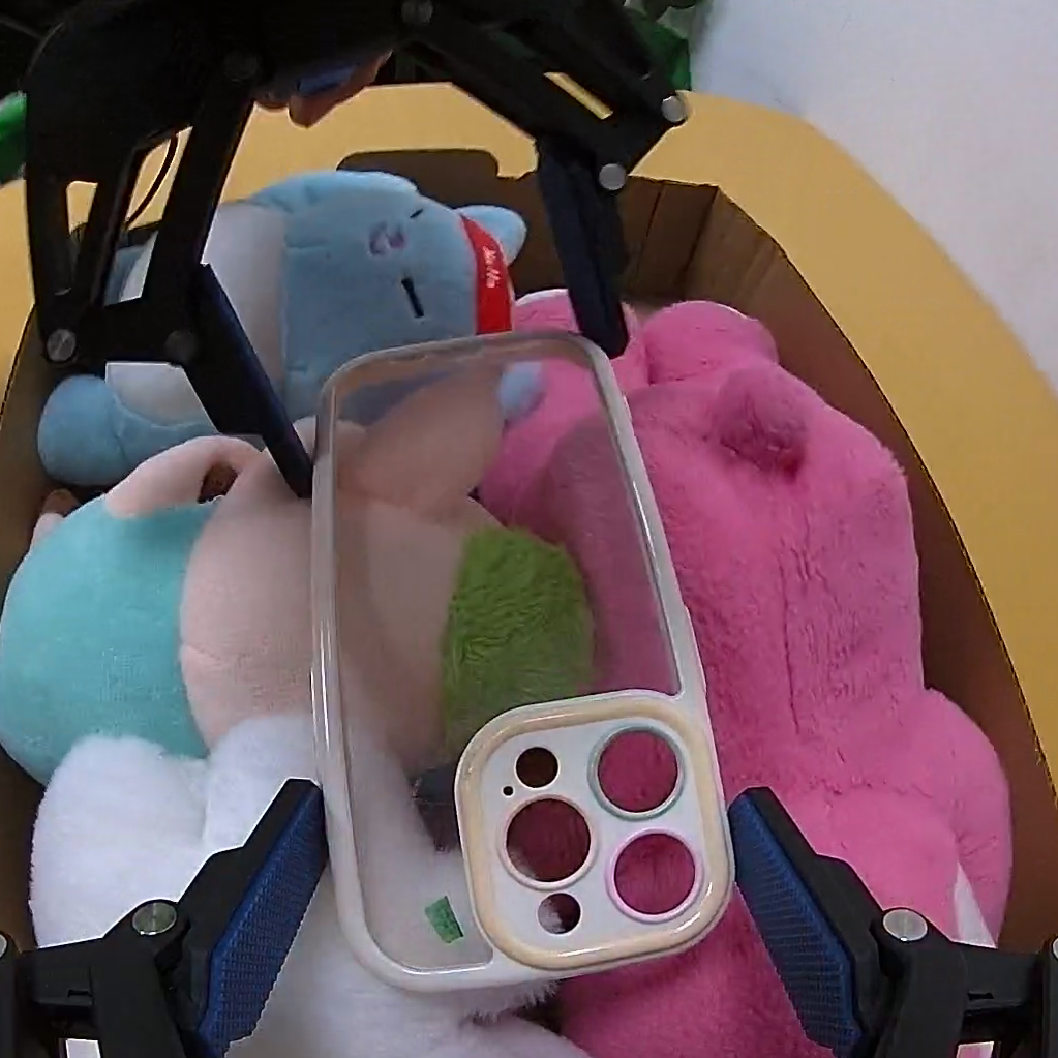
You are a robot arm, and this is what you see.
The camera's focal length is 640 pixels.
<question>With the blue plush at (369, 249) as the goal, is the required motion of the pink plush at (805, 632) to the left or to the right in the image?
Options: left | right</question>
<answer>left</answer>
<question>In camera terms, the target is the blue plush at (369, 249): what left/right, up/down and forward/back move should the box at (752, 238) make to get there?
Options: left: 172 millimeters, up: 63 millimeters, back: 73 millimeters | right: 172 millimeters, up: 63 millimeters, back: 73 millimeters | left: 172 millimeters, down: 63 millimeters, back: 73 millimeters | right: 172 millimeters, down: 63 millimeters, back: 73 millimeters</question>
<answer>left: 172 millimeters, down: 63 millimeters, back: 73 millimeters</answer>
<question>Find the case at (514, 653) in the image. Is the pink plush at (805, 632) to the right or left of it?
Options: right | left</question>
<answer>right</answer>
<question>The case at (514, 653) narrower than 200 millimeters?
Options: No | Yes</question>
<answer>Yes</answer>
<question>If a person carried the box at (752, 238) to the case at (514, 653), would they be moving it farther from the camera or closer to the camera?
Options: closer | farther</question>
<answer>closer</answer>
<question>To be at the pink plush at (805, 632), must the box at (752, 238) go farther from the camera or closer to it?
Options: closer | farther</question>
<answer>closer</answer>
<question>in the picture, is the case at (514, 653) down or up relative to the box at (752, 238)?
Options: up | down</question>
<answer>down</answer>
